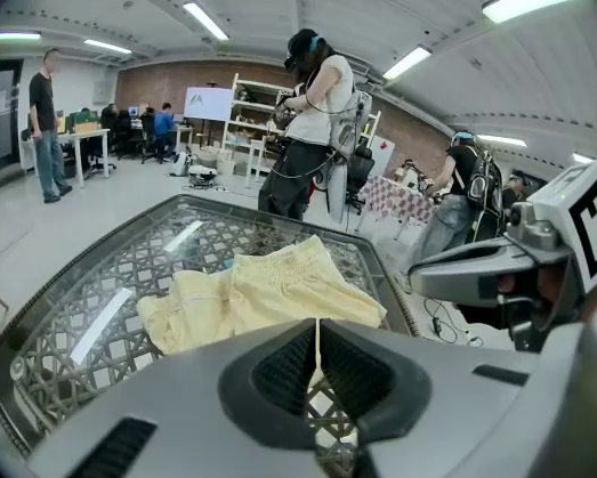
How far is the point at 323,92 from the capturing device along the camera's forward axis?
0.713m

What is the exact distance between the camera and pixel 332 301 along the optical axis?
0.249m

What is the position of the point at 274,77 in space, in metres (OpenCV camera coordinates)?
(-0.572, -3.421, 2.849)

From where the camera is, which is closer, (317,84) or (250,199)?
(317,84)

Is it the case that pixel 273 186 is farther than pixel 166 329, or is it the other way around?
pixel 273 186

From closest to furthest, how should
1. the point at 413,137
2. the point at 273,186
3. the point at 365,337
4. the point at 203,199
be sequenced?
the point at 365,337 → the point at 203,199 → the point at 273,186 → the point at 413,137

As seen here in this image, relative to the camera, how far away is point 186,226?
0.377 m

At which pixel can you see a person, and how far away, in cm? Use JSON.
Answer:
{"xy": [309, 115], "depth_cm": 81.4}

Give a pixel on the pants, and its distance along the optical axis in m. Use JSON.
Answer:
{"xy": [258, 292], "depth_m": 0.207}

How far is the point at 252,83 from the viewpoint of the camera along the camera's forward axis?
2.628 meters

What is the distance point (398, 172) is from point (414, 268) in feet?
15.296

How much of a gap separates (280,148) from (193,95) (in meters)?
3.957

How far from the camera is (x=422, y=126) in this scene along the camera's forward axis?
3.161 m

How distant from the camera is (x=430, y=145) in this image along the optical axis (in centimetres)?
335.2

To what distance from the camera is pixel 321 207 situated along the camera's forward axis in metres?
2.795

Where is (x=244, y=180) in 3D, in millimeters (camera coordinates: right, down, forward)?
(-975, -1045, 2985)

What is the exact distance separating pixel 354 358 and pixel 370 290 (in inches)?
11.88

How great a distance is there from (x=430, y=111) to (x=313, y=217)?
402.7 cm

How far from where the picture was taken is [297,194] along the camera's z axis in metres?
1.150
